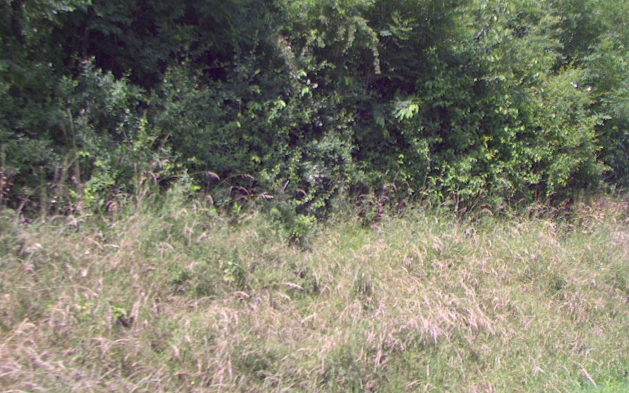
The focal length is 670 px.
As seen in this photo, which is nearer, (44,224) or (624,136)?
(44,224)

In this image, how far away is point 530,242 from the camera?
10.8 meters

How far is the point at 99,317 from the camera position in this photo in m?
4.71

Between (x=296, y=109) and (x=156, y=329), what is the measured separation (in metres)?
4.41

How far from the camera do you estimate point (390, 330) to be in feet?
20.4

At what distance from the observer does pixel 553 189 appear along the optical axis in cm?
1296

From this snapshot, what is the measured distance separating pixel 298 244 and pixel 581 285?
14.4 ft

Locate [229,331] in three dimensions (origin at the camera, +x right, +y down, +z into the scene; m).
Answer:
(-0.69, 1.05, 5.34)

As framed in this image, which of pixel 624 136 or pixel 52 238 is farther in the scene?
pixel 624 136

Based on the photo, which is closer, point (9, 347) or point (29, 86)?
point (9, 347)

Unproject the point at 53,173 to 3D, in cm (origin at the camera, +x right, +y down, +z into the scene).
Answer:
(-271, -23, 689)

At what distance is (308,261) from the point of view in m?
7.42

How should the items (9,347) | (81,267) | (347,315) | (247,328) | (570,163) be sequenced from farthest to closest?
1. (570,163)
2. (347,315)
3. (247,328)
4. (81,267)
5. (9,347)

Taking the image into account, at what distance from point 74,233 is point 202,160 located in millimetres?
2042

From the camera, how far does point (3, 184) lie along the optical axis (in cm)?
668

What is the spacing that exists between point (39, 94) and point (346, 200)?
4.23 m

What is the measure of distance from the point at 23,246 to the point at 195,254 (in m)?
2.10

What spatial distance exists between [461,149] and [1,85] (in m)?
7.65

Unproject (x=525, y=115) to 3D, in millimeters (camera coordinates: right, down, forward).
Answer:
(3926, -1441, 12798)

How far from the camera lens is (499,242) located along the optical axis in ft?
34.1

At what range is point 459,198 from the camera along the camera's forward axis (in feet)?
37.1

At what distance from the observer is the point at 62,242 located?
5.99 metres

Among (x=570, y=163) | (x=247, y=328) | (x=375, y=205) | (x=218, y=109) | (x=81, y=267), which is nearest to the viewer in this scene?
(x=81, y=267)
